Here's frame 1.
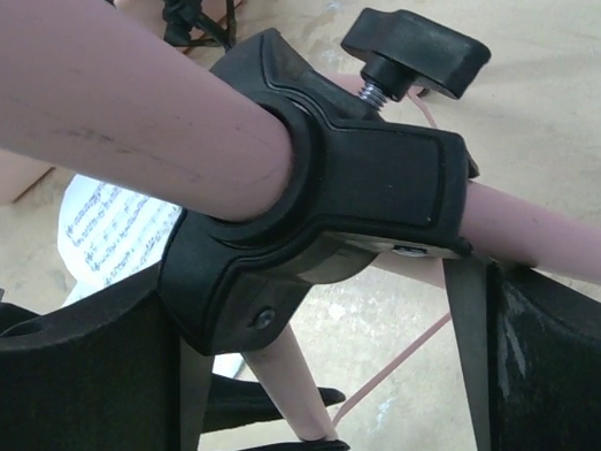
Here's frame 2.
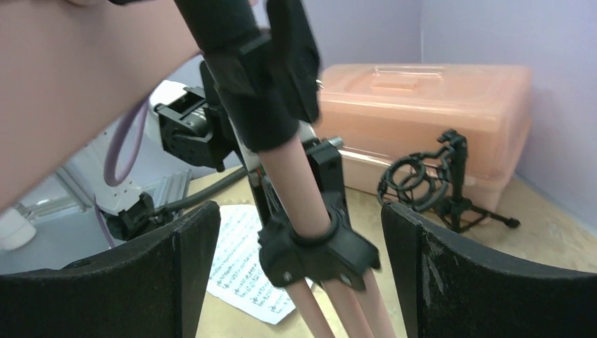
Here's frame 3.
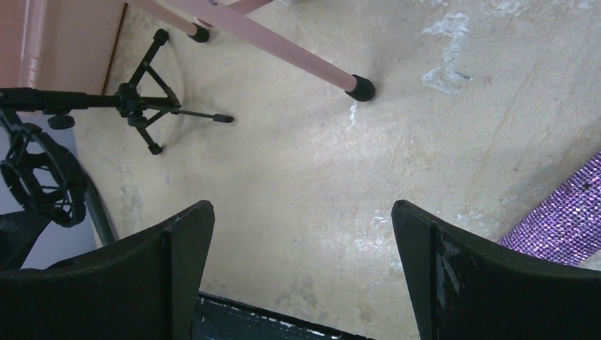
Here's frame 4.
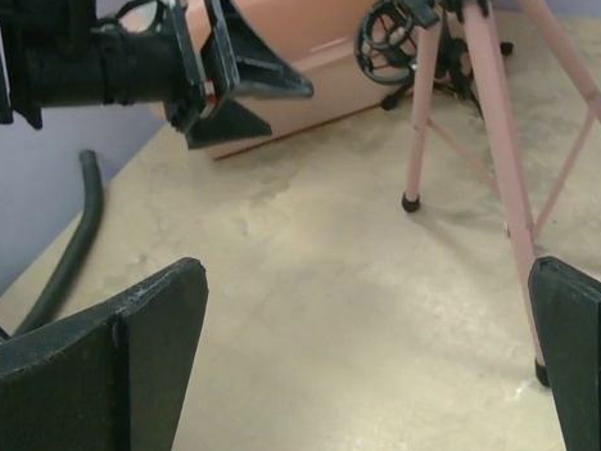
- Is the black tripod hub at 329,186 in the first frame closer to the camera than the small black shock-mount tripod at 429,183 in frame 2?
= yes
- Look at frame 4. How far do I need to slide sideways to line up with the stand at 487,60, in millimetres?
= right 66
